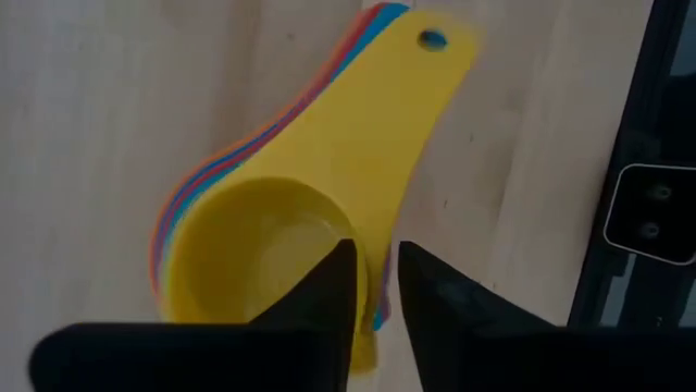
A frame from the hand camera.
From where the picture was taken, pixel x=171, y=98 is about 162mm away.
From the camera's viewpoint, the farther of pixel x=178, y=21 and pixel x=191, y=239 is pixel x=178, y=21.
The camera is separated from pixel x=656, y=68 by 185mm.
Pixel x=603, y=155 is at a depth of 189mm.
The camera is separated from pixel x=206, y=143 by 166mm.
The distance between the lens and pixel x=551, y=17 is 176mm.
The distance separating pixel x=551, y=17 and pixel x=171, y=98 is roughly 191mm.
